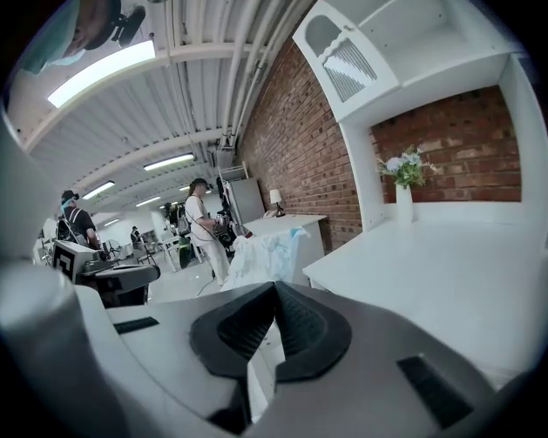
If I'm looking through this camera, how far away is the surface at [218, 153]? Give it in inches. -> 122.5 in
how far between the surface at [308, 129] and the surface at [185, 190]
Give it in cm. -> 451.2 cm
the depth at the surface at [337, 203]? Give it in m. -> 1.013 m
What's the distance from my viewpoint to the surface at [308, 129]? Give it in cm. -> 99.9 cm
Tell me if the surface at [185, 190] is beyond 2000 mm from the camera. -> yes
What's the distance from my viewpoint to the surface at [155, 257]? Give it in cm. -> 372.6 cm
